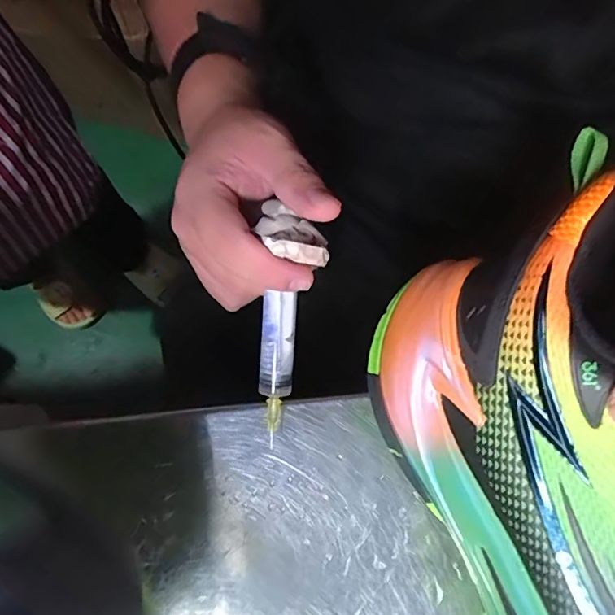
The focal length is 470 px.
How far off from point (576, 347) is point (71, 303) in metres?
1.047

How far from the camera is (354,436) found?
0.258 m

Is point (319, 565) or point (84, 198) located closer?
point (319, 565)

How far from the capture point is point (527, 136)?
0.951ft

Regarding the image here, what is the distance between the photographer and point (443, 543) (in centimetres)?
24.8

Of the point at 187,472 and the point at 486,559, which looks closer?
the point at 486,559

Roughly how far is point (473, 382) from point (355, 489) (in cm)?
10.8

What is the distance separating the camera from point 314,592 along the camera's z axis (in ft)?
0.799

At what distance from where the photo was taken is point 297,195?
0.697 feet

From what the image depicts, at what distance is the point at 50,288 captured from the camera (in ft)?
3.234

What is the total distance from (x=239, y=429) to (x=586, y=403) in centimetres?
16.9

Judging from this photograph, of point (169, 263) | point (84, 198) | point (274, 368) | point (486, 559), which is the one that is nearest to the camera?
point (486, 559)

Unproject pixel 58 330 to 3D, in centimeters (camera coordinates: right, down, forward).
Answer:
(-55.3, 5.2, 104.6)

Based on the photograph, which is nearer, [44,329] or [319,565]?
[319,565]

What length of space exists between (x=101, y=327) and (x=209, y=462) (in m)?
0.888

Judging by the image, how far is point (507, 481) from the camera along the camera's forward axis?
174 mm

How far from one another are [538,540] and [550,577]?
0.042 feet

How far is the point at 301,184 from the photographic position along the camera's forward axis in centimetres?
21.4

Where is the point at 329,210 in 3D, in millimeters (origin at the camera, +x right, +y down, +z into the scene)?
(10, -43, 208)

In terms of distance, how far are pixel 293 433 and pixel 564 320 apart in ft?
0.498

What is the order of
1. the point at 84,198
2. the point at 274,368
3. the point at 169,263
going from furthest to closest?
1. the point at 169,263
2. the point at 84,198
3. the point at 274,368

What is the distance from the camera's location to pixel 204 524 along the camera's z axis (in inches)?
9.79

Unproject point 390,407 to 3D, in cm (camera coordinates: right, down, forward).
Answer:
(3.5, 4.3, 20.1)
